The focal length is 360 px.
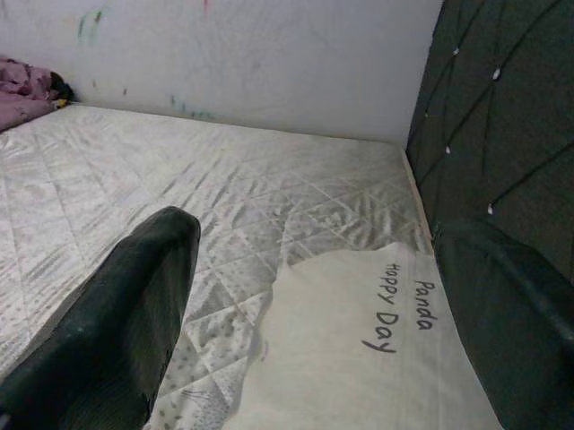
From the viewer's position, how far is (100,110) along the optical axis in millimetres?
1365

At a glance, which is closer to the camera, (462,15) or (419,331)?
(419,331)

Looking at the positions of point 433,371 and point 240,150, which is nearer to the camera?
point 433,371

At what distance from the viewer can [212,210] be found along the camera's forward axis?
2.809 feet

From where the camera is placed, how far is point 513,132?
533mm

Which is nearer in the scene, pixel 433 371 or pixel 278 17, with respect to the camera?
pixel 433 371

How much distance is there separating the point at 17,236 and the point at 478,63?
0.967m

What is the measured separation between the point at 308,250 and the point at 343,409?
461 millimetres

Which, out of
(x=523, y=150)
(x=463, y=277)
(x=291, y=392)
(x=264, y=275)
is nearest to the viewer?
(x=463, y=277)

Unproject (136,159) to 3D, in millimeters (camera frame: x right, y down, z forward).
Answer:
(-433, -151, 1052)

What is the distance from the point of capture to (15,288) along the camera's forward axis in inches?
24.38

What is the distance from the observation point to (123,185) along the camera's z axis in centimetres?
92.2

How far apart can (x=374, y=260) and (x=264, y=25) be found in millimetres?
939

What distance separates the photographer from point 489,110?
62.6 cm

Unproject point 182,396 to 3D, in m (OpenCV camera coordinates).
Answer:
(-0.140, 0.247, 0.488)

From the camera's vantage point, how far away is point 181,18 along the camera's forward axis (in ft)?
3.944

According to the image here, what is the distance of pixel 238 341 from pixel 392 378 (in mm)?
290

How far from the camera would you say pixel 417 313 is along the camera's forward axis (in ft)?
1.353

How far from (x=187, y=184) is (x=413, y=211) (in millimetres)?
576

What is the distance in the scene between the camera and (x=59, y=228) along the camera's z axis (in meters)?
0.761

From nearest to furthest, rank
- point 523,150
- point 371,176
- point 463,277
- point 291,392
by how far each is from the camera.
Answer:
point 463,277 < point 291,392 < point 523,150 < point 371,176

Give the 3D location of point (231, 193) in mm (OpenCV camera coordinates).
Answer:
(-140, -44, 925)

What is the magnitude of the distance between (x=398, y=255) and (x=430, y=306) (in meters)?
0.120
